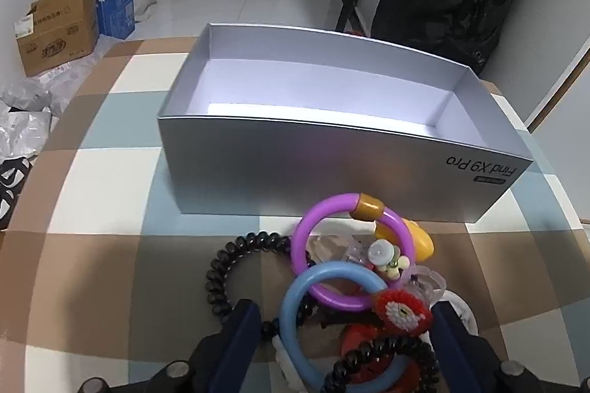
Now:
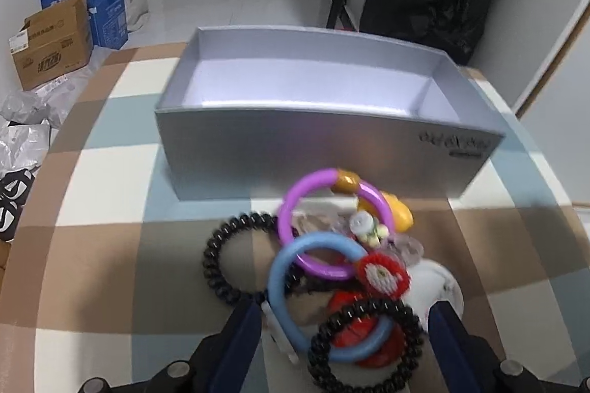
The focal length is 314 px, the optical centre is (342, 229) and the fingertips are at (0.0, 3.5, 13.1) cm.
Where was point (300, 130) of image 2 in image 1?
[313, 144]
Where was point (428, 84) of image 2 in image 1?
[449, 99]
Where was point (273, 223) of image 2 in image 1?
[283, 245]
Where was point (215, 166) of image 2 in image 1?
[223, 180]
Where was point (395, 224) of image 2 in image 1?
[416, 254]
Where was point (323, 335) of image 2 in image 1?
[338, 374]
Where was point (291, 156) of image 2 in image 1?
[303, 171]
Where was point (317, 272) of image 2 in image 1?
[331, 303]
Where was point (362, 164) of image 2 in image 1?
[378, 183]
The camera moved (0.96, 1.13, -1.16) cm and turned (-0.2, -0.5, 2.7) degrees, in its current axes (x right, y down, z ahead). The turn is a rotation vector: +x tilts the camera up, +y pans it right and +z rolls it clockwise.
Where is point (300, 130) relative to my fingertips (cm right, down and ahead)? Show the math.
Match in image 1: (313, 144)
Lens distortion: too large to triangulate
Depth by eye ≈ 13.6 cm
Right of the camera ≈ -1.9 cm
Down from the camera ≈ -4.5 cm
Offset = (right, down, depth) - fingertips = (-1.9, -4.5, 13.6) - (0.0, 3.5, 13.1) = (-1.9, -8.0, 0.5) cm
If I closed now, would that point be between the fingertips? no
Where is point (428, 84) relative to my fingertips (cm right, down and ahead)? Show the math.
Match in image 1: (449, 99)
Lens distortion: noticeable, but triangulation still works here
With the camera's turn undone = (449, 99) rotated by (0.2, 0.5, -2.7) degrees = (446, 92)
Shift in x = 446 - 428 = 18 px
Pixels from centre = 446 - 342 = 104 px
Depth = (focal length × move right - pixels from centre × move ahead) / shift = (314 × 0.96 - 104 × (-1.16)) / 18 = (301.44 - (-120.64)) / 18 = 422.08 / 18 = 23.4 cm
Right of the camera ≈ 7.1 cm
Down from the camera ≈ -12.0 cm
Offset = (right, down, depth) - fingertips = (7.1, -12.0, 23.4) - (0.0, 3.5, 13.1) = (7.1, -15.5, 10.3) cm
If I closed now, would that point be between the fingertips? no
